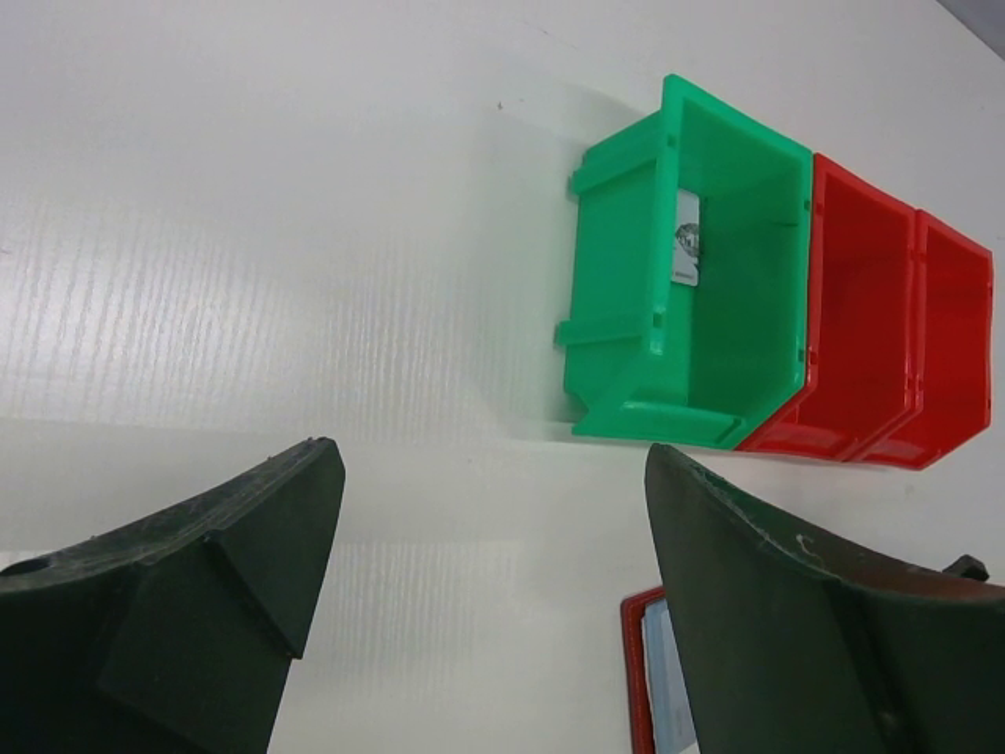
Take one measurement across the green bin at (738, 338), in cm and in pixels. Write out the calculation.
Real size ≈ 13.1 cm
Edge pixels: (577, 250), (806, 272)
Apparent size = √((806 - 577)² + (272 - 250)²) = 230 px
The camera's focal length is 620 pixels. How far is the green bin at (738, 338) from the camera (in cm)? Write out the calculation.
Distance from the camera = focal length · real size / apparent size = 620 · 13.1 / 230 = 35.3 cm
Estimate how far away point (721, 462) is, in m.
0.422
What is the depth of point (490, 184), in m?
0.333
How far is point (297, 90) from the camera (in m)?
0.281
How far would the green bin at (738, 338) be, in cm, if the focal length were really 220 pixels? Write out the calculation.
Distance from the camera = focal length · real size / apparent size = 220 · 13.1 / 230 = 12.5 cm
